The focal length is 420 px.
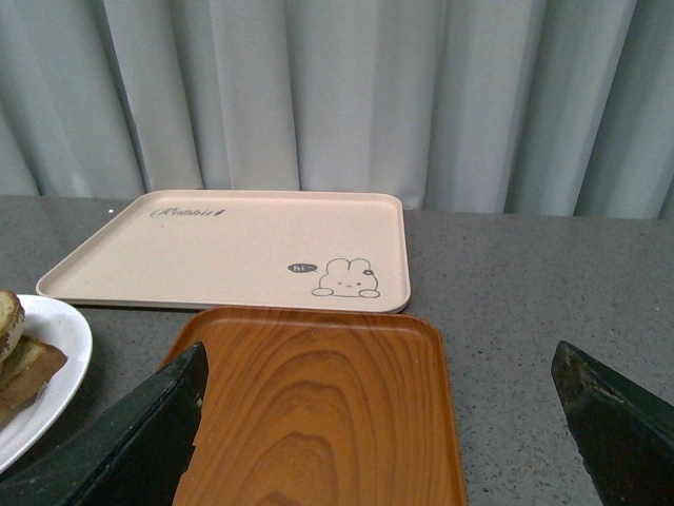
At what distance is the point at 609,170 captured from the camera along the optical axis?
0.576 metres

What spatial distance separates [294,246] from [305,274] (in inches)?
2.45

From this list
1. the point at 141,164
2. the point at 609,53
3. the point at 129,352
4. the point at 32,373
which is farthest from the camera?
the point at 141,164

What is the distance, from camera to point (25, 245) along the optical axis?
53.3 centimetres

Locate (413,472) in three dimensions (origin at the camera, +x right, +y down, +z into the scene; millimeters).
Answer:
(48, 138, 267)

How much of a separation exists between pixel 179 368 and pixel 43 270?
1.649 feet

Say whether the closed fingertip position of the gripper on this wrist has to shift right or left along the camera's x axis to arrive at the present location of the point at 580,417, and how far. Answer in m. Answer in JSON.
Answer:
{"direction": "right", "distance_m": 0.044}

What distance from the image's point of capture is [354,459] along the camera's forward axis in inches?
10.84

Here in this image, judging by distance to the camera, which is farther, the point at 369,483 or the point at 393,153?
the point at 393,153

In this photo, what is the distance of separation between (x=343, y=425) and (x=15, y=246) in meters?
0.496

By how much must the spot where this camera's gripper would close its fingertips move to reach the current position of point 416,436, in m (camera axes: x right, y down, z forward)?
(0.047, 0.101, 0.188)

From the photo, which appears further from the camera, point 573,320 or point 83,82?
point 83,82

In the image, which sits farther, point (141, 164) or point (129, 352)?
point (141, 164)

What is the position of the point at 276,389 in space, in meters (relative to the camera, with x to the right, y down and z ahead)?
(-0.047, 0.102, 0.324)

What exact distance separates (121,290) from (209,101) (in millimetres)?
284

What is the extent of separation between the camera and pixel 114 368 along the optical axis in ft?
1.146

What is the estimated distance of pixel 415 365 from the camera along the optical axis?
34.3 centimetres

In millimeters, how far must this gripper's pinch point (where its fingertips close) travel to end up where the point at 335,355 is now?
260

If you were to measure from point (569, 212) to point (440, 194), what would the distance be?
0.595ft

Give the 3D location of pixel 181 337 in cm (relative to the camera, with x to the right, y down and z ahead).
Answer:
(-13.4, 6.9, 36.0)

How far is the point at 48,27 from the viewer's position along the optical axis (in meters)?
0.510

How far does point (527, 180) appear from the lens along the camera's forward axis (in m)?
0.605

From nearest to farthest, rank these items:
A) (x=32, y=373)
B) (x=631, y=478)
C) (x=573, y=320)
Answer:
(x=631, y=478) → (x=32, y=373) → (x=573, y=320)

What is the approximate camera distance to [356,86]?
0.528 m

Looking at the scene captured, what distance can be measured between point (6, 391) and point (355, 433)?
243mm

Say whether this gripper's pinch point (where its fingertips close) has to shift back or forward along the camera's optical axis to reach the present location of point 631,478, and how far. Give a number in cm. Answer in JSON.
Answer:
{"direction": "back", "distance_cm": 2.5}

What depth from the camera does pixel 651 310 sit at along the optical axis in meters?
0.407
